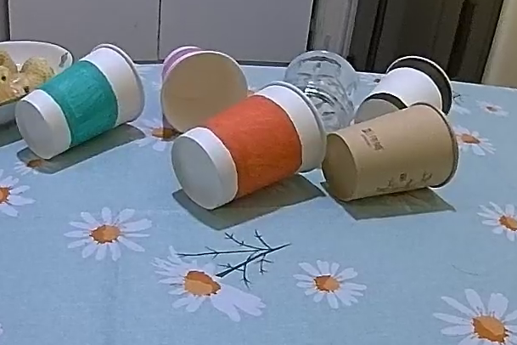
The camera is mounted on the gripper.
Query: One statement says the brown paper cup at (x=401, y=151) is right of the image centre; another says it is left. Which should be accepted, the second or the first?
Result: the first
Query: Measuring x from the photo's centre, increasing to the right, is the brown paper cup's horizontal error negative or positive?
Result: positive
